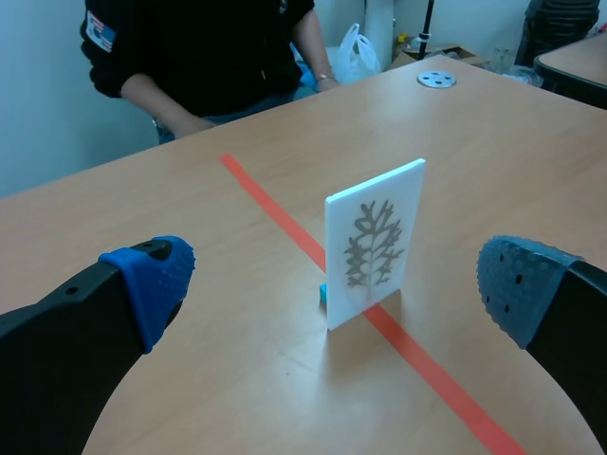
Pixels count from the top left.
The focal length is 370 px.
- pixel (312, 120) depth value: 0.65 metres
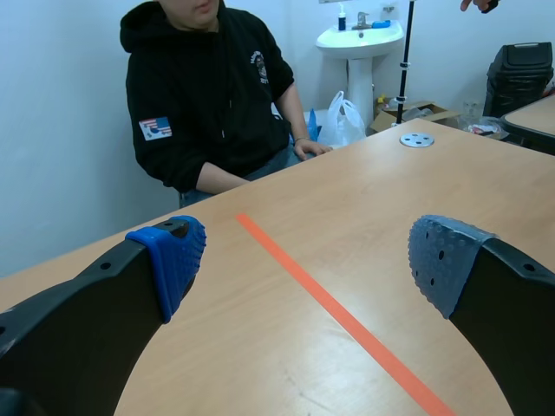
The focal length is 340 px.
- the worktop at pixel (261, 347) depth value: 0.39 metres
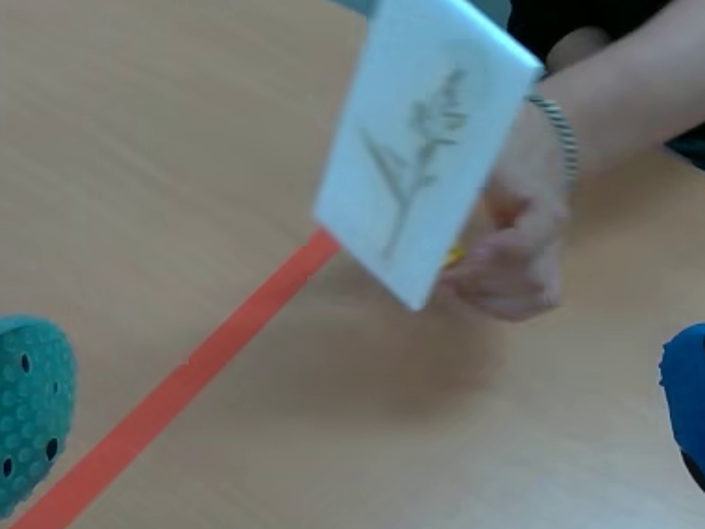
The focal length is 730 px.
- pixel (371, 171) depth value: 0.33 metres
